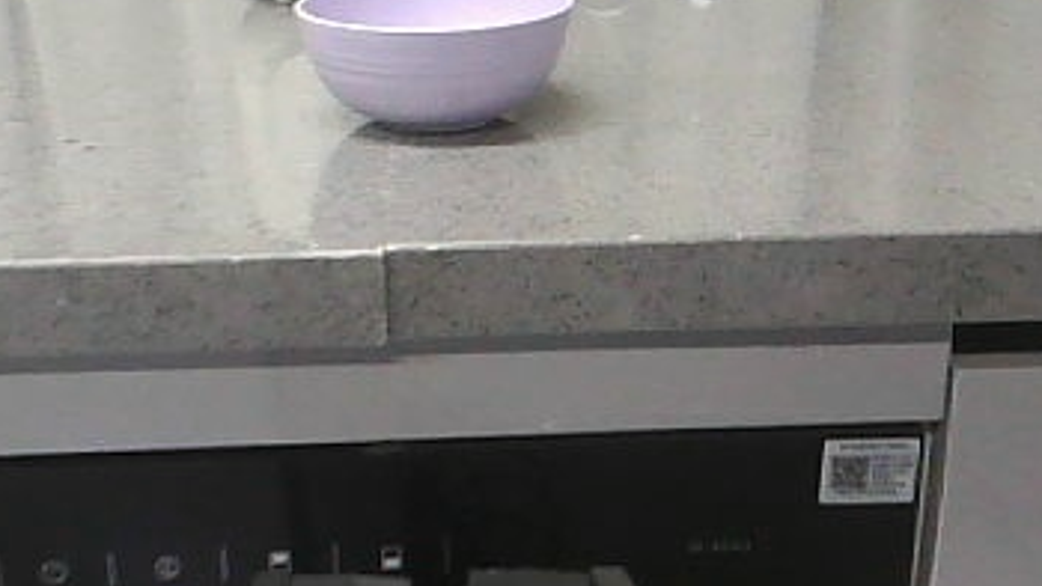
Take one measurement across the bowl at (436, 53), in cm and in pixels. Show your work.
Physical span ≈ 11.8 cm
Edges: (308, 53), (561, 53)
Span in pixels = 561 − 308 = 253 px
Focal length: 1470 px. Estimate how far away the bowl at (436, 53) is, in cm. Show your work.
Distance = focal length × physical span ÷ span in pixels = 1470 × 11.8 ÷ 253 = 68.6 cm
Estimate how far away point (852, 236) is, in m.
0.567
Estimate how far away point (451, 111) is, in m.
0.681
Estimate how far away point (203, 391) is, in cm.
59.4
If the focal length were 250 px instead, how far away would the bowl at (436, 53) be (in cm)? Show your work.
Distance = focal length × physical span ÷ span in pixels = 250 × 11.8 ÷ 253 = 11.7 cm
